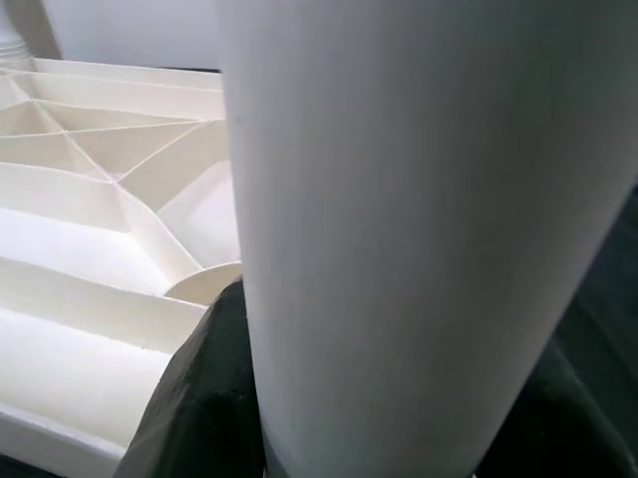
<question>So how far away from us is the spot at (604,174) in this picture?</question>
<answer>The depth is 0.045 metres.</answer>
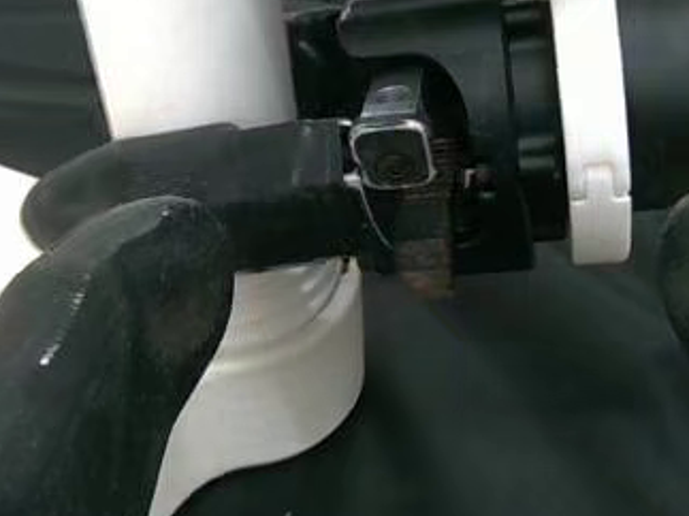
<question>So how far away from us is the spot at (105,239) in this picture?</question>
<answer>The depth is 0.082 metres.</answer>
